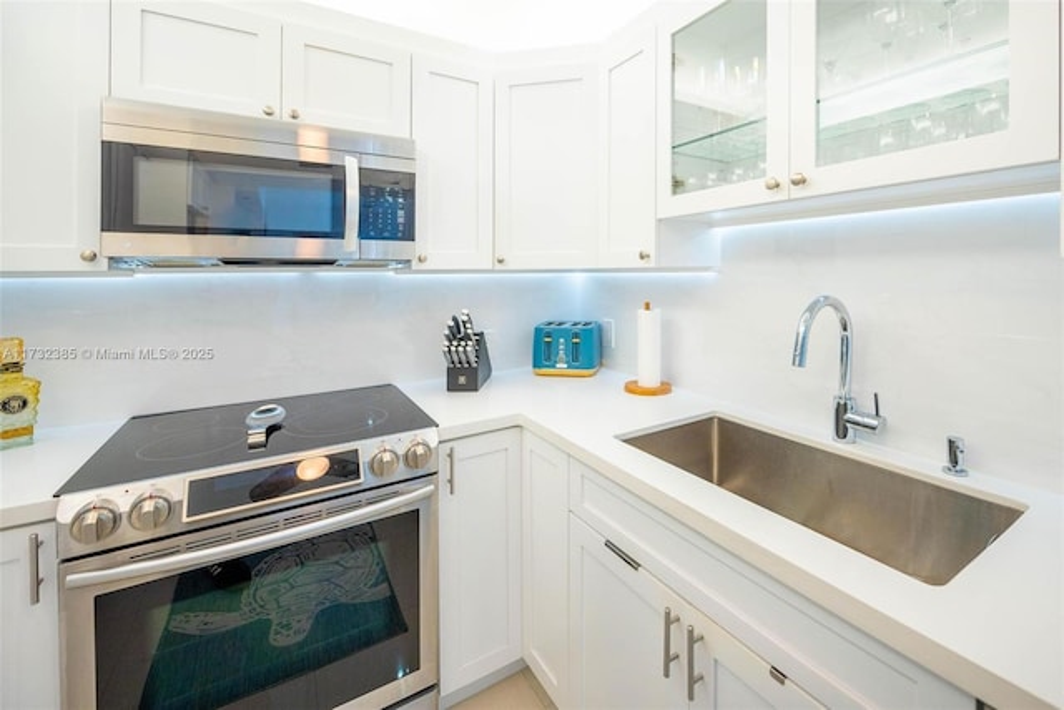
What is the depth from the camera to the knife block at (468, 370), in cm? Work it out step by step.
Opposite edges: (475, 333), (475, 391)
Real span across the line of sight ≈ 22.7 cm
Apparent span = 391 - 333 = 58 px
Focal length ≈ 480 px
Depth = focal length · real span / apparent span = 480 · 22.7 / 58 = 187.9 cm
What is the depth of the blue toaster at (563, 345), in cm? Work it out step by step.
Opposite edges: (532, 349), (602, 349)
Real span across the line of sight ≈ 31.2 cm
Apparent span = 602 - 532 = 70 px
Depth = focal length · real span / apparent span = 480 · 31.2 / 70 = 213.9 cm
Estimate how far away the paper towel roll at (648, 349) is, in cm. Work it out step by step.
Opposite edges: (649, 301), (649, 388)
Real span across the line of sight ≈ 33.0 cm
Apparent span = 388 - 301 = 87 px
Depth = focal length · real span / apparent span = 480 · 33.0 / 87 = 182.1 cm
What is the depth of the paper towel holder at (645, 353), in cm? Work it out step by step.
Opposite edges: (650, 301), (633, 395)
Real span across the line of sight ≈ 36.3 cm
Apparent span = √((650 - 633)² + (395 - 301)²) = 96 px
Depth = focal length · real span / apparent span = 480 · 36.3 / 96 = 181.5 cm
